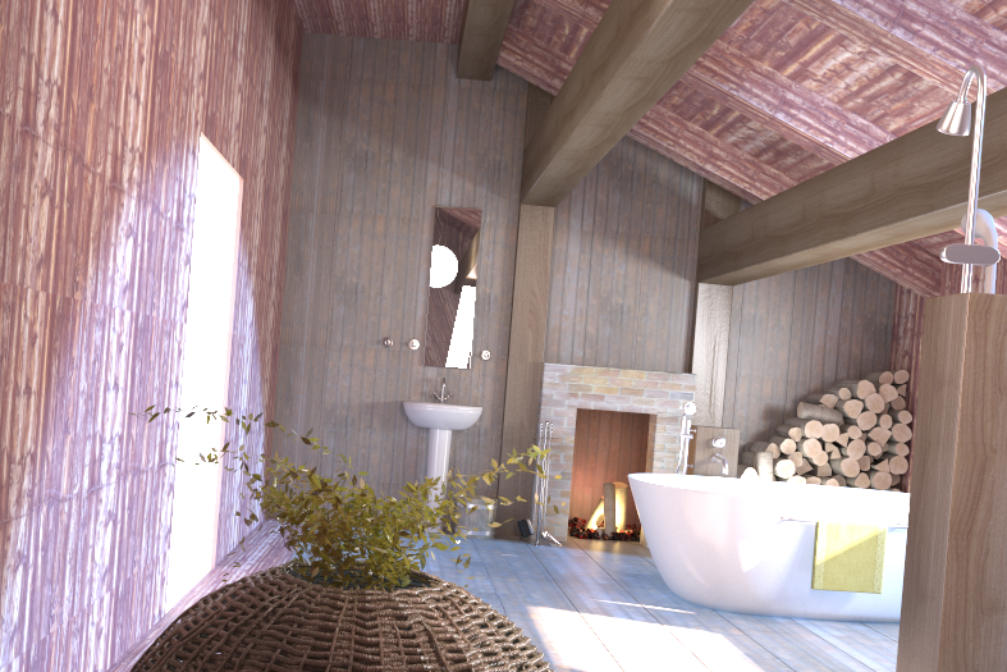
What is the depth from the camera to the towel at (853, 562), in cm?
581.0
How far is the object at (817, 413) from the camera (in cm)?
816.9
